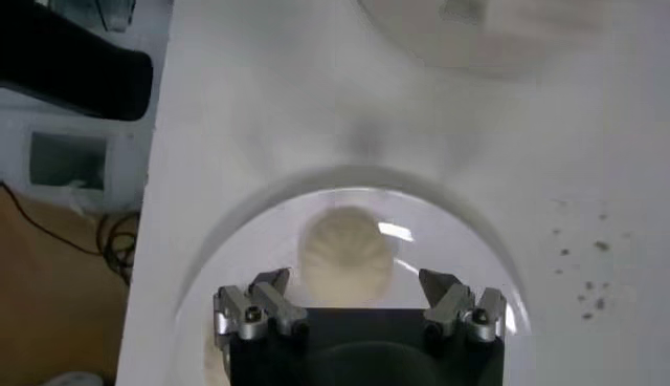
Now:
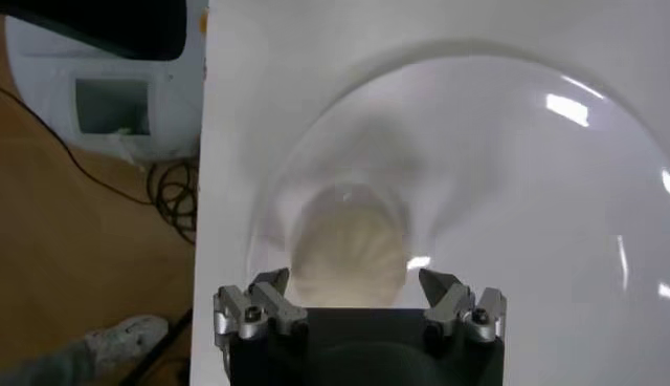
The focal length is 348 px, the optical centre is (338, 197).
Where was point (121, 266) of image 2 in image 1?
[58, 319]
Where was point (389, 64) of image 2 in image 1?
[303, 181]
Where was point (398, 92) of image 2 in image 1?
[304, 210]
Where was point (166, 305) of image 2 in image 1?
[103, 361]
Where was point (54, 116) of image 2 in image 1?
[4, 166]
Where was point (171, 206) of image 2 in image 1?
[120, 256]
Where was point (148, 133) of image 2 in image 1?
[102, 188]
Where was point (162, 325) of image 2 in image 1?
[97, 383]
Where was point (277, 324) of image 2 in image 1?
on the gripper
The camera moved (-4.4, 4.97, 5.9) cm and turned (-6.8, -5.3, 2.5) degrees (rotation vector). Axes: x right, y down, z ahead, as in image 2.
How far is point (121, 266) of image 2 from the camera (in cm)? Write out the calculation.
Same point in image 1: (58, 319)
Lens distortion: small
With the camera's turn undone = (58, 319) rotated by (6.8, 5.3, -2.5) degrees = (120, 278)
Shift in y = 278 - 266 = 12 px
Pixels from centre = 278 - 197 = 81 px
Depth = (focal length × move down - pixels from centre × move ahead) / shift = (348 × 4.97 - 81 × 5.9) / 12 = (1729.56 - 477.9) / 12 = 1251.66 / 12 = 104.3 cm
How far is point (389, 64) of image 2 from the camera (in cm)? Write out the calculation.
Same point in image 1: (303, 181)
Lens distortion: small
With the camera's turn undone = (303, 181) rotated by (6.8, 5.3, -2.5) degrees = (334, 140)
Shift in y = 140 - 64 = 76 px
Pixels from centre = 140 - 197 = -57 px
Depth = (focal length × move down - pixels from centre × move ahead) / shift = (348 × 4.97 - (-57) × 5.9) / 76 = (1729.56 - (-336.3)) / 76 = 2065.86 / 76 = 27.2 cm
